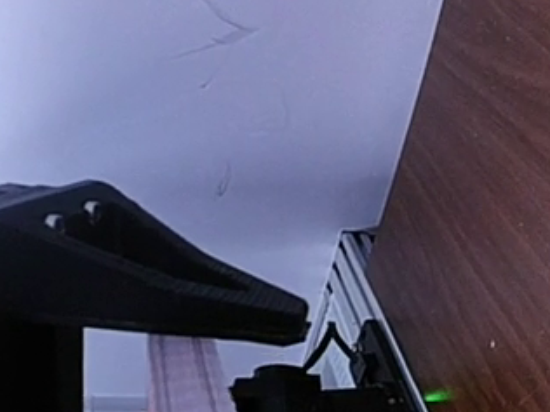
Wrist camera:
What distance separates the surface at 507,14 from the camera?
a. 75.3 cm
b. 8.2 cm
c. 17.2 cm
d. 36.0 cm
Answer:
d
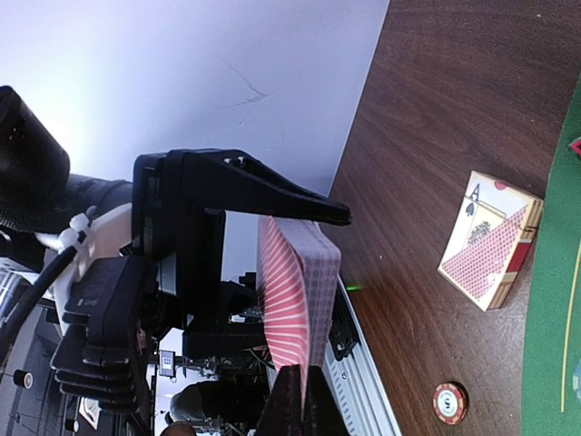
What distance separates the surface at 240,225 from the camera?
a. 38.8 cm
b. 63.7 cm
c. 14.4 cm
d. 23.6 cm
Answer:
b
